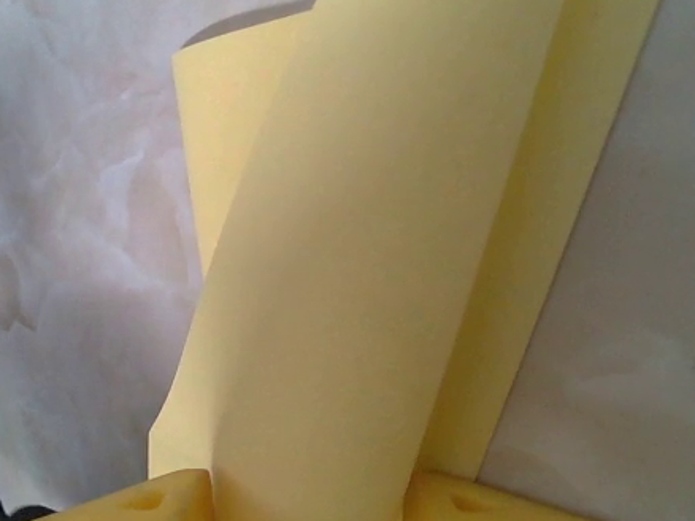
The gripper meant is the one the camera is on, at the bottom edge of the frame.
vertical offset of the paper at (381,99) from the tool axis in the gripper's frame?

Up: 5.8 cm.

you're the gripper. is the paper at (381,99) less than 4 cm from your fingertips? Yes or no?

No.

